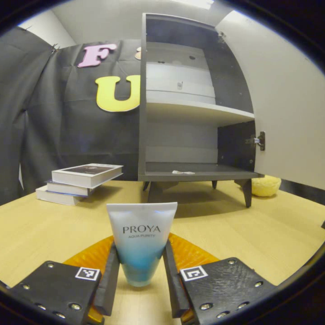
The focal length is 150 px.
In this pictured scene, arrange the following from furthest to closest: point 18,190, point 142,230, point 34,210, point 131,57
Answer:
1. point 131,57
2. point 18,190
3. point 34,210
4. point 142,230

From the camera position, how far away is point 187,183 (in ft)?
2.628

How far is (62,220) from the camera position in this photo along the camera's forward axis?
29.5 cm

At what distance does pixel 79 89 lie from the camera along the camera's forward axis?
2.500 ft

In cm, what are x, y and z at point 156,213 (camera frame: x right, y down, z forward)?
(-0.4, 4.3, 10.2)

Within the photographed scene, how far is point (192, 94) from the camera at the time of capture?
65.5 cm

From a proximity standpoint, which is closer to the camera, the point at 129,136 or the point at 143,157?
the point at 143,157

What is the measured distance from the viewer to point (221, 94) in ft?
1.994

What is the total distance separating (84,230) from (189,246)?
29.4 cm

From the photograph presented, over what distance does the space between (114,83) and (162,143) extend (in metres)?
0.623

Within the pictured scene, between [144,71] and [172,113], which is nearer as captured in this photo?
[144,71]

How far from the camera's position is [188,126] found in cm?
64.8

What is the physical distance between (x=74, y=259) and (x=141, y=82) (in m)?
0.408

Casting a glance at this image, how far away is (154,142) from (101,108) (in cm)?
47.4

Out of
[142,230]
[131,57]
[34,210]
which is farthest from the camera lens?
[131,57]

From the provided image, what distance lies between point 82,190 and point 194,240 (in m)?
0.372

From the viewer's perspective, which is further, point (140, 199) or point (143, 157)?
point (140, 199)

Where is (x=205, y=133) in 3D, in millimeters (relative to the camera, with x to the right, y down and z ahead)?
(210, -158, 666)

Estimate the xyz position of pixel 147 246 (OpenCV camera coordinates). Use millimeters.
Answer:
(-9, 76, 97)

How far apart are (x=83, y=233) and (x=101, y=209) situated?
0.157 metres

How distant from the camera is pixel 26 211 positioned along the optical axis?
0.274 metres

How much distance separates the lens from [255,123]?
399 millimetres

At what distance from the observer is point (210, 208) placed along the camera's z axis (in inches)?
18.22
